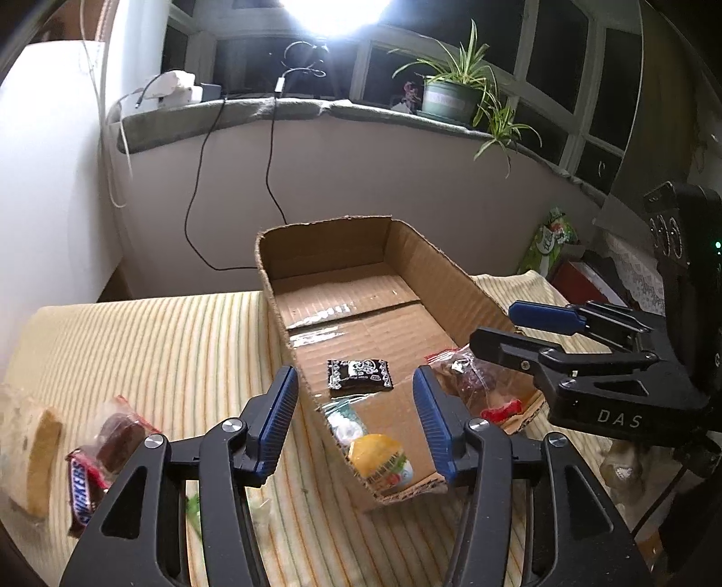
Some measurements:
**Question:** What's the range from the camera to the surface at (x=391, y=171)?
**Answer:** The surface at (x=391, y=171) has a depth from the camera of 53.4 cm.

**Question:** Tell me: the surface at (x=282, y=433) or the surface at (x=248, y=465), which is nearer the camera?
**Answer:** Of the surface at (x=282, y=433) and the surface at (x=248, y=465), the camera is closer to the surface at (x=248, y=465).

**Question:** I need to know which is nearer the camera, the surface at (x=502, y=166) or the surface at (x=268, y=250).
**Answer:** Of the surface at (x=502, y=166) and the surface at (x=268, y=250), the shallower in depth is the surface at (x=268, y=250).

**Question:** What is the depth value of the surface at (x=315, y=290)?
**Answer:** In camera coordinates, the surface at (x=315, y=290) has a depth of 29.0 cm.

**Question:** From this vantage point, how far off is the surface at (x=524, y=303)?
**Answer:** The camera is separated from the surface at (x=524, y=303) by 17.3 cm.

